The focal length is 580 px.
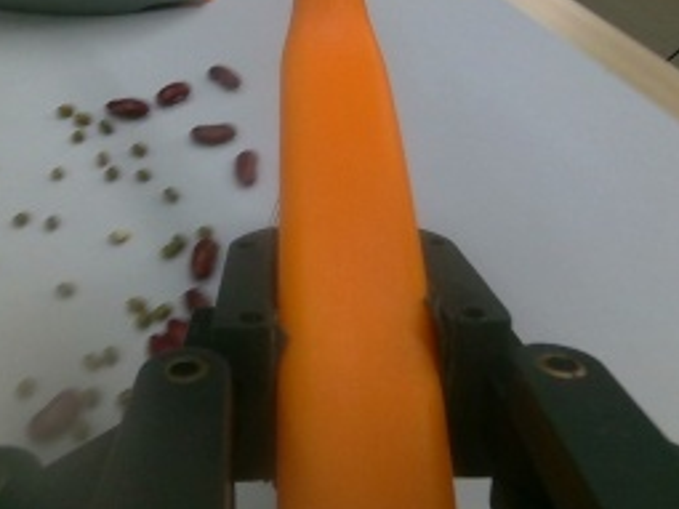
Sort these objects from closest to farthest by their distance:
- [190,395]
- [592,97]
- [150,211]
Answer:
[190,395]
[150,211]
[592,97]

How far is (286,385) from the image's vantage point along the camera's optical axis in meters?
0.077

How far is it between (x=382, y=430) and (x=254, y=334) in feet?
0.065

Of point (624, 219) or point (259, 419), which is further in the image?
point (624, 219)

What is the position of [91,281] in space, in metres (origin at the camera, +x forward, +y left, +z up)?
(0.171, 0.076, -0.008)

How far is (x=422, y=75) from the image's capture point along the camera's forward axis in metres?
0.284

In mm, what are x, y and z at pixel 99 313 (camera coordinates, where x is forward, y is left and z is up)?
(165, 71, -17)

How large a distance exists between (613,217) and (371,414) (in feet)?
0.702

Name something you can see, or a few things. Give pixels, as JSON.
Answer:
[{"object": "hand brush", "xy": [347, 163]}]

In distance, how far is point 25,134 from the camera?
0.199 m

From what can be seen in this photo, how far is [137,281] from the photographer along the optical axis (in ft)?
0.575

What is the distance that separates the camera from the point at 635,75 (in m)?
0.377

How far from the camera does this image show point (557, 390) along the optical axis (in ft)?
0.221

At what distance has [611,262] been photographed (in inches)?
9.28

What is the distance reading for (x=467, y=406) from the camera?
79mm

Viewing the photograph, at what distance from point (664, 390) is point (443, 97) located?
0.499ft

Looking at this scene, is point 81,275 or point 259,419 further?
point 81,275
